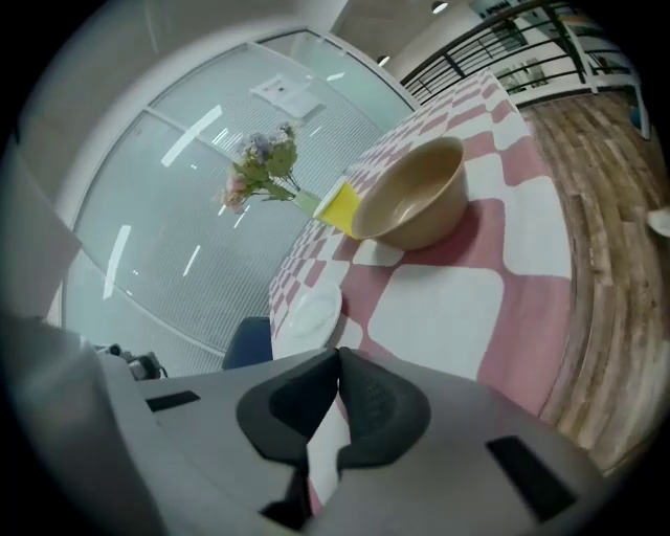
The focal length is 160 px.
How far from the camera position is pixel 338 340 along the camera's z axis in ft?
0.54

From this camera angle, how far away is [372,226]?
0.517ft

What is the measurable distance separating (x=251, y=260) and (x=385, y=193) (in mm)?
943

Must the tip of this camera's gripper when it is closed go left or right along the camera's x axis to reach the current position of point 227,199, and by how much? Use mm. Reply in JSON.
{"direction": "left", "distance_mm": 286}

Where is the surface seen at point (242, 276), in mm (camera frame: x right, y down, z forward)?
(-593, 38, 889)

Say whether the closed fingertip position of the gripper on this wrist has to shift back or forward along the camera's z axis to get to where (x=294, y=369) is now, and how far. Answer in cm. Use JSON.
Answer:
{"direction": "back", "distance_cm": 2.8}

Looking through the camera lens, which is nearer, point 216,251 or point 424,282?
point 424,282

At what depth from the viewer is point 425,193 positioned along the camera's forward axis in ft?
0.49

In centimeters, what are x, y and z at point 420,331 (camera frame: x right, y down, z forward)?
(5.7, 4.2, 10.0)

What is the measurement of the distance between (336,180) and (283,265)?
0.72m

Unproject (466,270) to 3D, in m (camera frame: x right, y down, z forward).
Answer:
(0.089, 0.000, 0.093)

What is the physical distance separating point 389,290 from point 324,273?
0.584 ft

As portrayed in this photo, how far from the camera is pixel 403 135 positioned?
1.326 ft

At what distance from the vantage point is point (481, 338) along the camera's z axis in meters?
0.07

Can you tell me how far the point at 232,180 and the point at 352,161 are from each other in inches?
42.65

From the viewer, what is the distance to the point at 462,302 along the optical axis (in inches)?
3.40

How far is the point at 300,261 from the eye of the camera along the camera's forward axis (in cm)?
54.9

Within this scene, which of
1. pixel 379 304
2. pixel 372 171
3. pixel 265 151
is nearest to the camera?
pixel 379 304

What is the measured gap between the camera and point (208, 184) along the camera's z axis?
741 mm

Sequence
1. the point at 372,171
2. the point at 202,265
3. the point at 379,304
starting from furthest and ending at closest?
the point at 202,265 > the point at 372,171 > the point at 379,304

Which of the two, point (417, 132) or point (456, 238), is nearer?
point (456, 238)

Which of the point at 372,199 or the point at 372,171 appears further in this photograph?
the point at 372,171

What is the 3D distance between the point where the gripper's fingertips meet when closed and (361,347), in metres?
0.04

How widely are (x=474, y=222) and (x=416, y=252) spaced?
58mm

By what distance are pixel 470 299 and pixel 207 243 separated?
112.9 cm

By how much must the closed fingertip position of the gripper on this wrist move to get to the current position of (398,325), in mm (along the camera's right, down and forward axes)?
(54, -10, 12)

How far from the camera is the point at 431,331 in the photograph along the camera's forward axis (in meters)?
0.09
